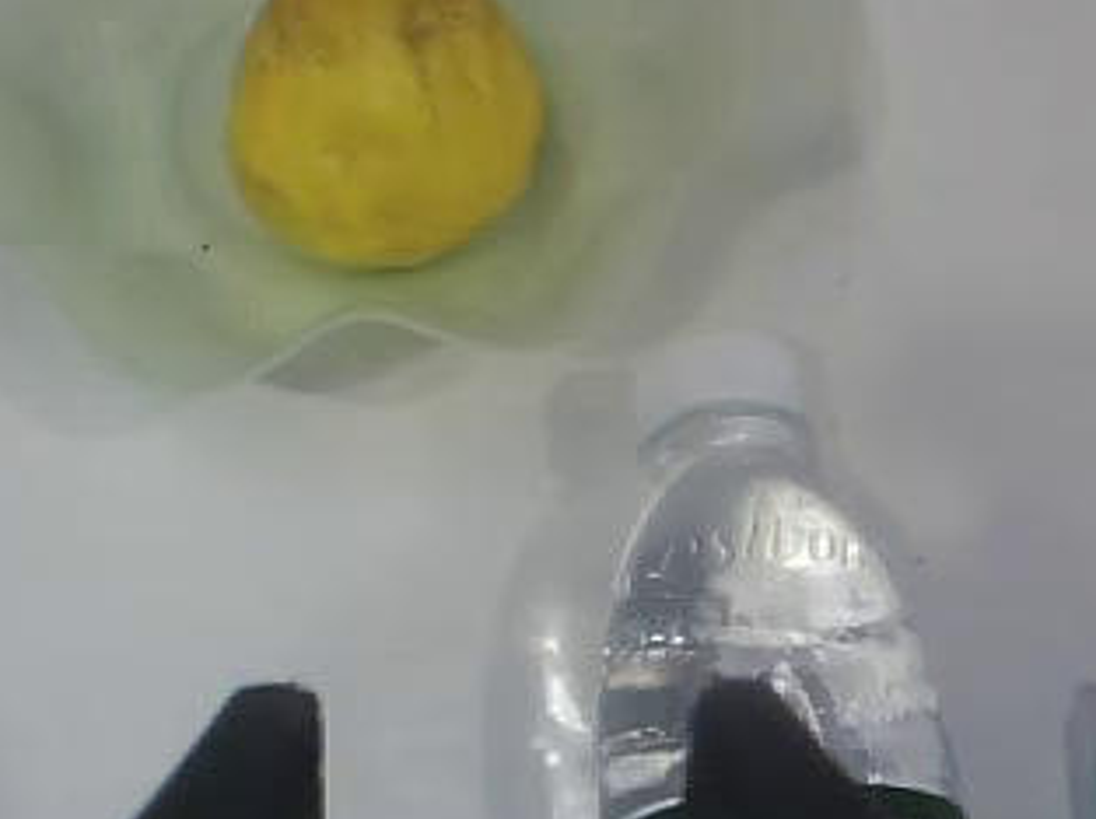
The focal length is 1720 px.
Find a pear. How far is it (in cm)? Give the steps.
Pixel: (386, 117)
Opposite edges: (259, 12), (537, 83)
Apparent span = sqrt((537 - 259)^2 + (83 - 12)^2) = 287 px
Real span ≈ 5.9 cm
Depth = focal length * real span / apparent span = 1720 * 5.9 / 287 = 35.4 cm
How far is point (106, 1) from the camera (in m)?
0.423
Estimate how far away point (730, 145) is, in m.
0.359
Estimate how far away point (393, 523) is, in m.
0.358
